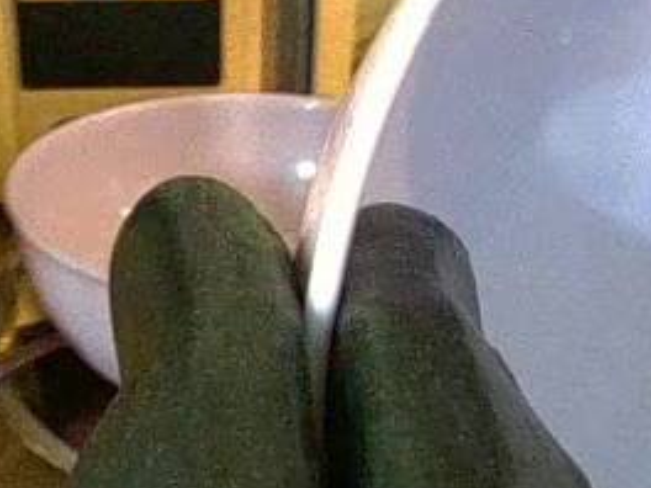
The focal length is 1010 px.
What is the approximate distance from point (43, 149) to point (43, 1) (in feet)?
0.21

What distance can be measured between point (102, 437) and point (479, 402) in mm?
25

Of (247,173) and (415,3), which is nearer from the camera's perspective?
(415,3)

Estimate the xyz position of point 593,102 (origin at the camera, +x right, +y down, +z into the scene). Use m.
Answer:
(0.033, -0.018, 0.126)

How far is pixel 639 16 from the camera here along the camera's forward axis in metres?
0.12

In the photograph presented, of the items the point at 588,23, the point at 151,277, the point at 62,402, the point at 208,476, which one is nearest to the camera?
the point at 208,476

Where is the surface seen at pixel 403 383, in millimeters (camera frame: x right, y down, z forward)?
(5, 10, 69)

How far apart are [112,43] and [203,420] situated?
0.29 m

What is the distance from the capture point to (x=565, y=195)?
128 millimetres

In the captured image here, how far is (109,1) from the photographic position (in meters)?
0.33

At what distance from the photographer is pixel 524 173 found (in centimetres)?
12.3

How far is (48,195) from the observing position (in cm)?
27.6

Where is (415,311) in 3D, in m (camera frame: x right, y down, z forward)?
(0.007, 0.005, 0.076)

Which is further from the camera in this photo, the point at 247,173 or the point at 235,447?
the point at 247,173

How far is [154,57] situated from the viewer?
1.121ft

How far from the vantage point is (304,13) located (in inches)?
13.53

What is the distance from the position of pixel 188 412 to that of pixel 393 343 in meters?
0.02

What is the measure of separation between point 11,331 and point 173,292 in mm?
212

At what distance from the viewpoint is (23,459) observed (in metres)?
0.27

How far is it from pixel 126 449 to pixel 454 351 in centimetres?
2.4

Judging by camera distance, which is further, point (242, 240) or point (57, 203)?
point (57, 203)

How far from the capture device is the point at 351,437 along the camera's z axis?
70mm

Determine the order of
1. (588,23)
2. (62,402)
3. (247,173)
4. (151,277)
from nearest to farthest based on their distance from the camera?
(151,277), (588,23), (62,402), (247,173)
